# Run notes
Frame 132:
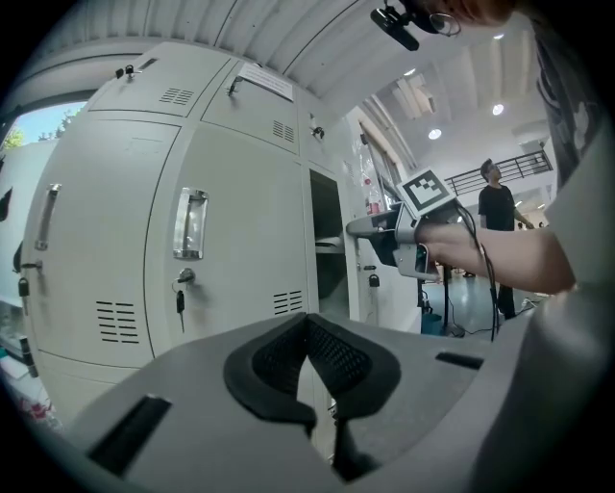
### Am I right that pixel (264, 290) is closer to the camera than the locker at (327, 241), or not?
yes

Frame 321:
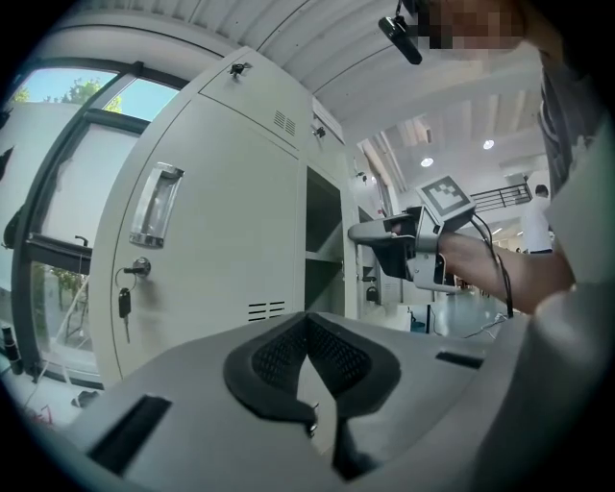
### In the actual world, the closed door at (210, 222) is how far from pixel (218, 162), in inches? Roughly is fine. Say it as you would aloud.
four inches

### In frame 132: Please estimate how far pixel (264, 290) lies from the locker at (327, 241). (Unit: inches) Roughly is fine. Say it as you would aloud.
eight inches

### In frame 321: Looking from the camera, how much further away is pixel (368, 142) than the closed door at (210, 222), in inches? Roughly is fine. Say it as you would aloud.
one hundred thirty-six inches

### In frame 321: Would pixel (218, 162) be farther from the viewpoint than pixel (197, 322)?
yes

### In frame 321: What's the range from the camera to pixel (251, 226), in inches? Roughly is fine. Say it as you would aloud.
nine inches

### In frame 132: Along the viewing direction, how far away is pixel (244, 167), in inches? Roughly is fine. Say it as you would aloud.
ten inches

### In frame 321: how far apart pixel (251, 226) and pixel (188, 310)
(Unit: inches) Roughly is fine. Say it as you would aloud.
six inches

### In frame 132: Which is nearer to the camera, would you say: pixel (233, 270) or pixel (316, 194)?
pixel (233, 270)

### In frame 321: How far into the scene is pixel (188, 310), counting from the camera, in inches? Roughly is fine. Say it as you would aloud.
six inches

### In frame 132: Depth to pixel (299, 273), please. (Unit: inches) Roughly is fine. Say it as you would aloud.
twelve inches

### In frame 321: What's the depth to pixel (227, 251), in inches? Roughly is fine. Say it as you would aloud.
seven inches

